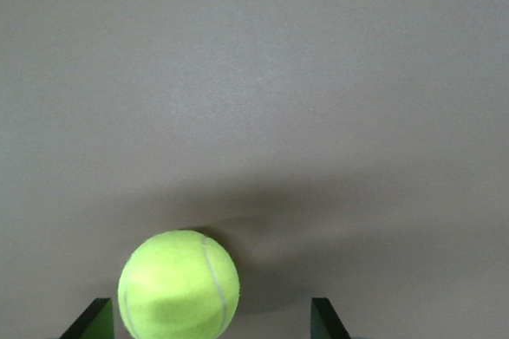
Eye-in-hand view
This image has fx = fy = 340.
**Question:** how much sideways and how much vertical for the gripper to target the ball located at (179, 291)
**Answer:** left: 1.7 centimetres, up: 0.7 centimetres

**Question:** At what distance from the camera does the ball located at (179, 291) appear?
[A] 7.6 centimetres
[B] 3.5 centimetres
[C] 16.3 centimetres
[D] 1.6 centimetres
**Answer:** [C] 16.3 centimetres

